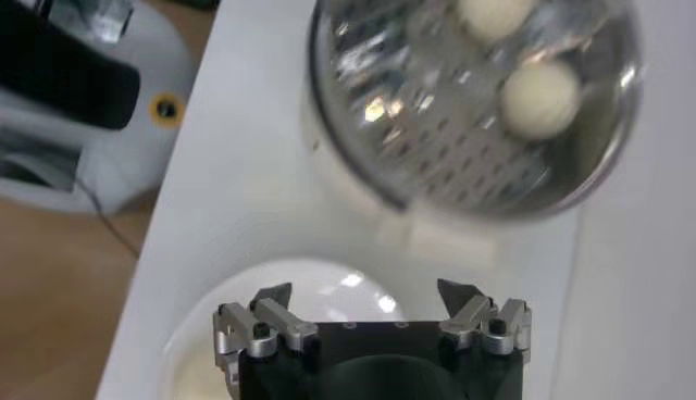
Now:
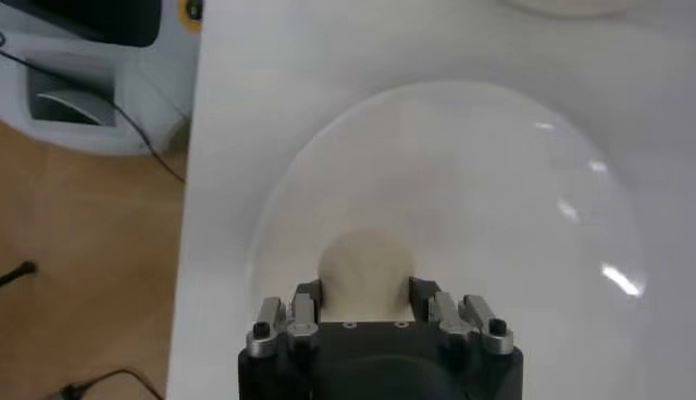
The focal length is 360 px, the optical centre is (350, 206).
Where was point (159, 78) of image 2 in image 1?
[121, 159]
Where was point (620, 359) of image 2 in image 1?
out of view
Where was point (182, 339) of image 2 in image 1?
out of view
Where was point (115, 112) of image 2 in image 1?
[73, 181]
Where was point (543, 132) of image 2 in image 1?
[366, 295]
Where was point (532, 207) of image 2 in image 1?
hidden
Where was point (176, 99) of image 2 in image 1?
[133, 178]
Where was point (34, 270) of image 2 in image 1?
out of view
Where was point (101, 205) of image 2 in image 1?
[37, 253]
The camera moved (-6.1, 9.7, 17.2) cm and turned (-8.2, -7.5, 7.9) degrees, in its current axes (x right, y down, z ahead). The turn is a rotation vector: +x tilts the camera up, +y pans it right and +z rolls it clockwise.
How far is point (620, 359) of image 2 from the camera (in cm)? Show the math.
Match in image 1: out of view, so can't triangulate
Depth by eye ≈ 29.8 cm
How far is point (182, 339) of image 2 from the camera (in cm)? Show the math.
Match in image 1: out of view, so can't triangulate
Depth by eye ≈ 27.6 cm
